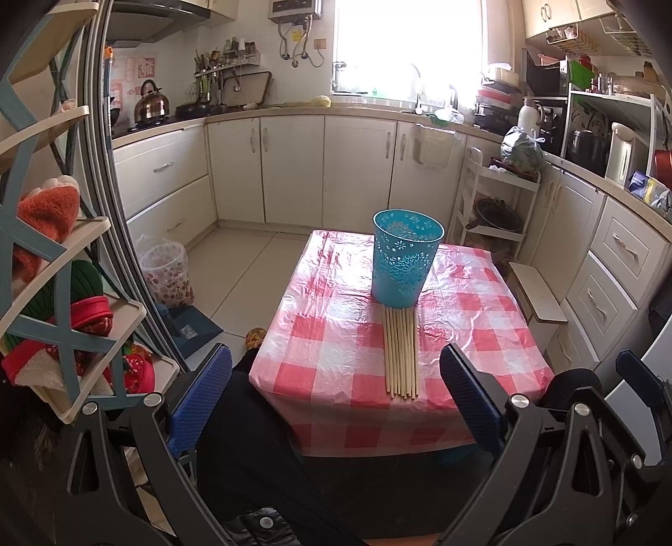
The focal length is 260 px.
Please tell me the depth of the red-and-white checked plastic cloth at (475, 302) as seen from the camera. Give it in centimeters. 51.3 cm
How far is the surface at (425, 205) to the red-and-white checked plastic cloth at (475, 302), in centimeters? 95.6 cm
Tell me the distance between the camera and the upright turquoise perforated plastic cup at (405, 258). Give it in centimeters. 41.9 cm
